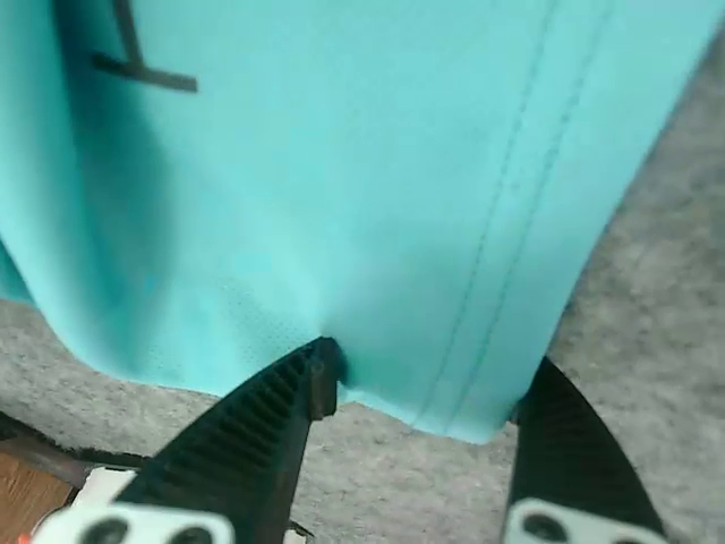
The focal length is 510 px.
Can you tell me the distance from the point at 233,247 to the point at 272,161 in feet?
0.086

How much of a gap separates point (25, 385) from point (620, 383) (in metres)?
0.185

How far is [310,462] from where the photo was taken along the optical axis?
0.178m

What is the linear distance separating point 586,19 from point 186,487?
0.292 feet

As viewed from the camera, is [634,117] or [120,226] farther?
[120,226]

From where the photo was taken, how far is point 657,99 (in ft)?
0.224

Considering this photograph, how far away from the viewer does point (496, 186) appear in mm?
81

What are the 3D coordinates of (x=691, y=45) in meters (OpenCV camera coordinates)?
(0.040, -0.028, 0.064)

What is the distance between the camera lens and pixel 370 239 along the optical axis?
0.096 meters

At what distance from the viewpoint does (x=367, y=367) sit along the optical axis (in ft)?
0.394

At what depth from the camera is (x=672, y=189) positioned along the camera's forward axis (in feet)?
0.258

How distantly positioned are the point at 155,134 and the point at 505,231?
0.066 metres

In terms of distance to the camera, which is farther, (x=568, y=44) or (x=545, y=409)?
(x=545, y=409)

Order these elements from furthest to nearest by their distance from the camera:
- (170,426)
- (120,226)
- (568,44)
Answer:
1. (170,426)
2. (120,226)
3. (568,44)

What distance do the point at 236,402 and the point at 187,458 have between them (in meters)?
0.016

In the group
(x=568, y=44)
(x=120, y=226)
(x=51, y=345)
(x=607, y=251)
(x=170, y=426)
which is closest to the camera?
(x=568, y=44)

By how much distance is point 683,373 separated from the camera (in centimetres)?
10.8

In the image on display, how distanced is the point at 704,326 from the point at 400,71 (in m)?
0.075

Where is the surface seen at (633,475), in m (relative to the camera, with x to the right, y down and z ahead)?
(0.042, 0.033, 0.083)

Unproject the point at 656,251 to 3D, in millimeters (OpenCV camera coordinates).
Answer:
(48, -4, 87)

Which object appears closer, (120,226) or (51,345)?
(120,226)

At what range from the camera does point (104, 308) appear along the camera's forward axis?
0.126m

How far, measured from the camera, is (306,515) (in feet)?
0.705
